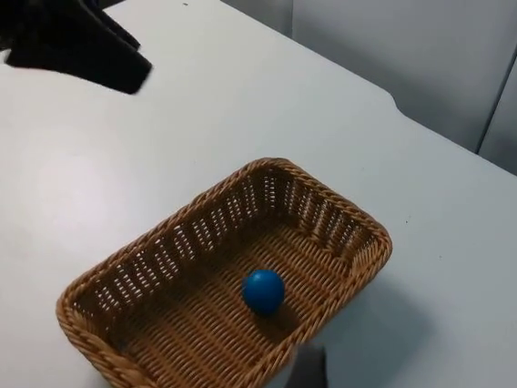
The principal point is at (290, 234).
(1) Express the location of the small blue ball relative to the camera as a 3D vector in metres, with the axes being x right, y down, z forward.
Solution: (-0.025, 0.053, 0.541)
